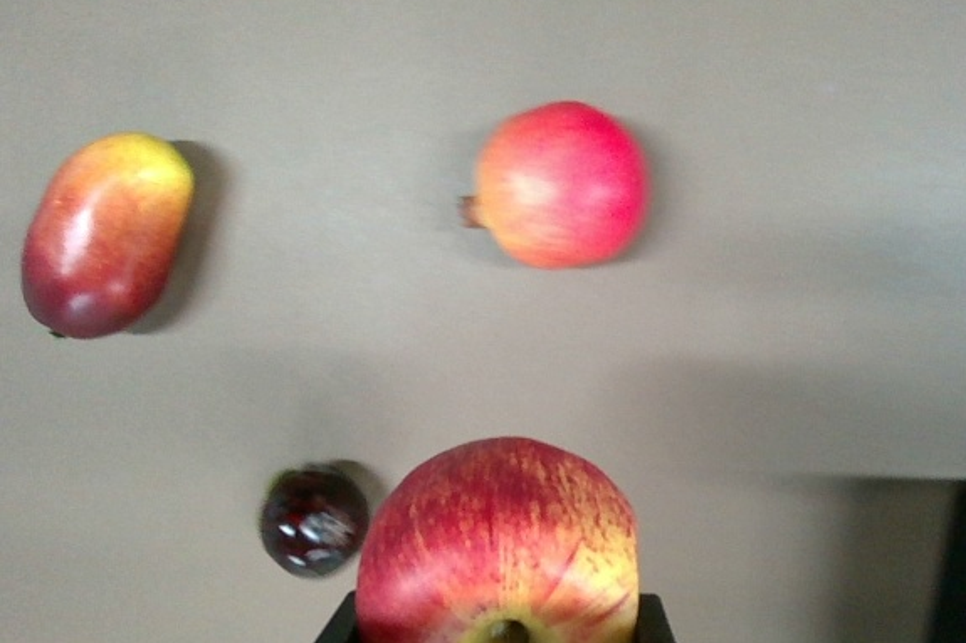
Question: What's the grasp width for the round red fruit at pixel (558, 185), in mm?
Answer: That'd be about 80 millimetres.

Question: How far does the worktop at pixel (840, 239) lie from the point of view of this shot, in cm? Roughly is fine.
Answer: It's roughly 33 centimetres from the lens.

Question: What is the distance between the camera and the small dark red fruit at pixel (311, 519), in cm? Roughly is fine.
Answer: Somewhere near 35 centimetres.

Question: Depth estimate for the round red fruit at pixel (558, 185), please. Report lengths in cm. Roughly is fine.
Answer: Roughly 27 centimetres.

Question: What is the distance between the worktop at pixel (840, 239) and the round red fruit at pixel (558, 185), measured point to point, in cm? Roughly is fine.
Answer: approx 16 centimetres

